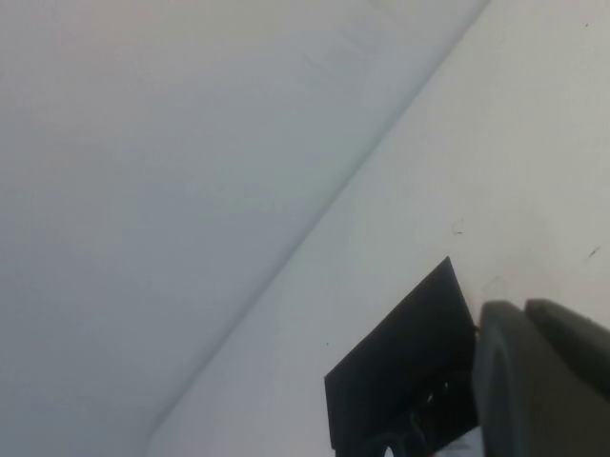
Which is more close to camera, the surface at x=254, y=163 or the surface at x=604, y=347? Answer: surface at x=604, y=347
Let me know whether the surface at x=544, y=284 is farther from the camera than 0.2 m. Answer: Yes.
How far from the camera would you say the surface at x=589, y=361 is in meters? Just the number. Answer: 0.093
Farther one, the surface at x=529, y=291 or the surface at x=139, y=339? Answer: surface at x=139, y=339
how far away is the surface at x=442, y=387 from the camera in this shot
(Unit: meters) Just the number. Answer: 0.371
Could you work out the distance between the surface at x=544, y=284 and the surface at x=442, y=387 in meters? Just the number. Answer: 0.099
